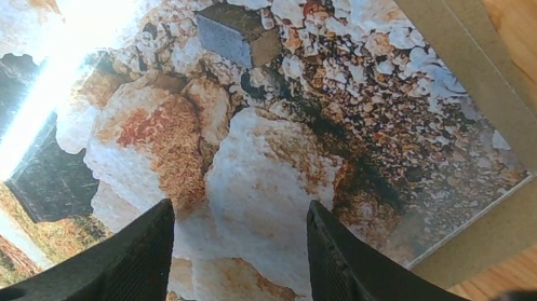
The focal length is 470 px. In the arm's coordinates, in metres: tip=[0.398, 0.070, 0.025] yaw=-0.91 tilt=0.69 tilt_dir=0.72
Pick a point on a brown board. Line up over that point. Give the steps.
Brown board: at (507, 218)
Where the gripper would land: (241, 206)
Offset right in the image ≈ 0.087 m
Offset up in the image ≈ -0.003 m
Image right, in the arm's axes = (cos(yaw), sin(yaw)) = (cos(-0.91), sin(-0.91)) = (0.614, -0.790)
Image up, in the arm's axes = (-sin(yaw), cos(yaw)) = (0.790, 0.614)
Move = offset right · image right + offset up · image up = 0.087 · (0.614, -0.790) + (-0.003) · (0.790, 0.614) = (0.051, -0.071) m
Target = tip + move = (0.398, 0.070) + (0.051, -0.071) = (0.449, -0.001) m
Distance to move = √(0.051² + (-0.071)²) = 0.087 m
Lined up before the move (within 0.02 m)? 0.087 ≥ 0.02, so no
